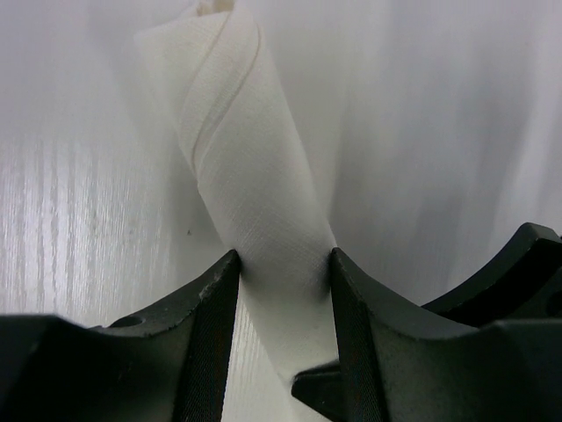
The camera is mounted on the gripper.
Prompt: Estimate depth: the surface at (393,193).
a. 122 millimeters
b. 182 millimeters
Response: b

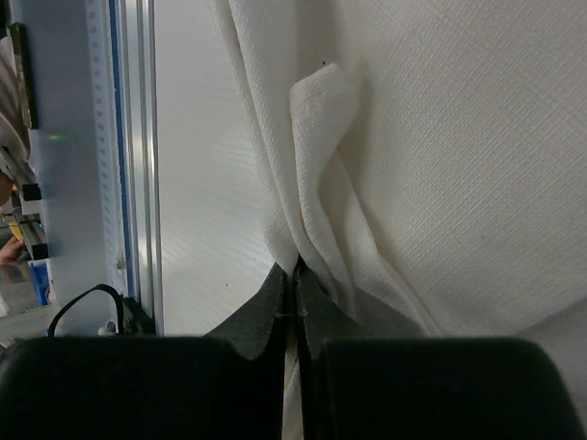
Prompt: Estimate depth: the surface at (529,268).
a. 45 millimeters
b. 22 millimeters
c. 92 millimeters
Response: c

